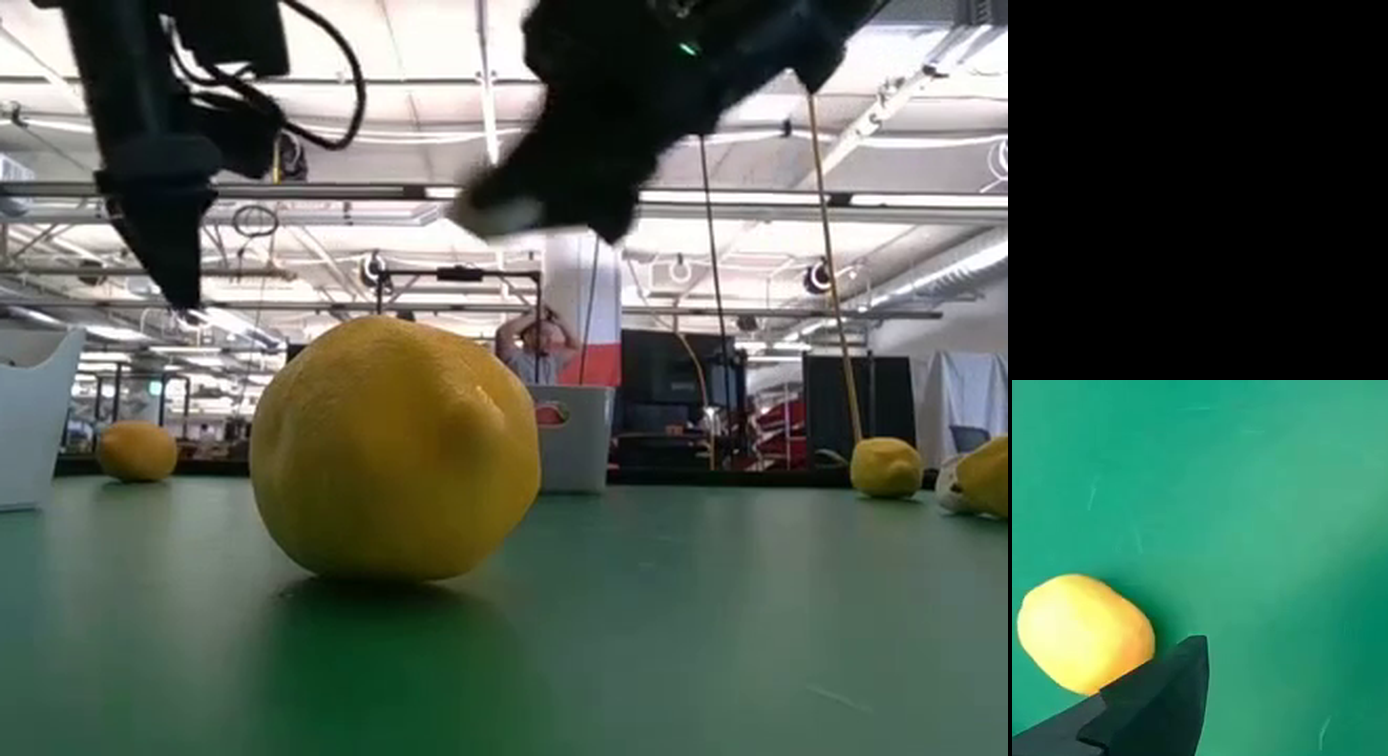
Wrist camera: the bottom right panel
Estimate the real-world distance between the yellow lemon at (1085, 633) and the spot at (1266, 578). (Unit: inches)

3.7 in

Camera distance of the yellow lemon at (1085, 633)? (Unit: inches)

8.7 in

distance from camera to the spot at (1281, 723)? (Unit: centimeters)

23.4 cm

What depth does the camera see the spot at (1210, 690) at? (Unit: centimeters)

24.8 cm

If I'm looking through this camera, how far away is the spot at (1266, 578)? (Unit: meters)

0.236 m

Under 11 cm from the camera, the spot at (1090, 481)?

no

